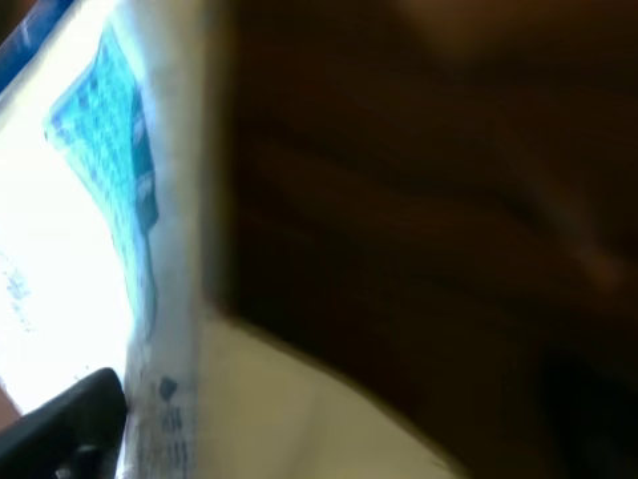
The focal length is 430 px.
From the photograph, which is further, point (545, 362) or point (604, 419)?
point (545, 362)

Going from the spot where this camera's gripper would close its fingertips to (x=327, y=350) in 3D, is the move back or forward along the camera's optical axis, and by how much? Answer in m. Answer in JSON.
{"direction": "forward", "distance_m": 0.034}

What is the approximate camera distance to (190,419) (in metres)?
0.165

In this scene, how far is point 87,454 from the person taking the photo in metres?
0.069

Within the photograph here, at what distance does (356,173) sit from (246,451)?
0.356ft

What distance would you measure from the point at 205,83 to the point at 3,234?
0.139m

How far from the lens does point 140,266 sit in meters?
0.158

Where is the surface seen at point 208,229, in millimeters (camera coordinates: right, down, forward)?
(-36, -3, 139)

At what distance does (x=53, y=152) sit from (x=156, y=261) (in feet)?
0.203

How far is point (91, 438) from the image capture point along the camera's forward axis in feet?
0.231

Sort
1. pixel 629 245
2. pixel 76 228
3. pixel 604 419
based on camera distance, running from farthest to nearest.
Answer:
pixel 76 228 → pixel 629 245 → pixel 604 419

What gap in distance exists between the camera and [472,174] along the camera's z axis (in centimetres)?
9.9

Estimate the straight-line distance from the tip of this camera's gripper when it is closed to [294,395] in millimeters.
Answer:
47

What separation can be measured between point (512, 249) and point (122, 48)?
0.129m

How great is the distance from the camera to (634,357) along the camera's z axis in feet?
0.302

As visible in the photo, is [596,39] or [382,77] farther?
[382,77]

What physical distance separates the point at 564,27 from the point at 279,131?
7.0 centimetres

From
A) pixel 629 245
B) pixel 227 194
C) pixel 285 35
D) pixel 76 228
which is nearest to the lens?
pixel 629 245

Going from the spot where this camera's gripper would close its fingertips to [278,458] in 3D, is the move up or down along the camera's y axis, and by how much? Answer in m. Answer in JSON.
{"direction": "down", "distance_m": 0.041}

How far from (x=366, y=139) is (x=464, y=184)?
1.05 inches

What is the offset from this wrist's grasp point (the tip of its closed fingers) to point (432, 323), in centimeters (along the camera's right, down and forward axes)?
(2.9, -1.3, 1.7)

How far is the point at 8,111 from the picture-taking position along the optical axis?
0.564 feet

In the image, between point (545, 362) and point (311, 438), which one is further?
point (311, 438)

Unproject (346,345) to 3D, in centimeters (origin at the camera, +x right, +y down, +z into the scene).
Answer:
(0.8, 3.1, 12.6)

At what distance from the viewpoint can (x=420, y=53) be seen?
97 millimetres

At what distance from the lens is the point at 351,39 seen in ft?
0.340

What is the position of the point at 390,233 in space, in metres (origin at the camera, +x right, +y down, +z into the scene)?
(0.018, -0.002, 0.111)
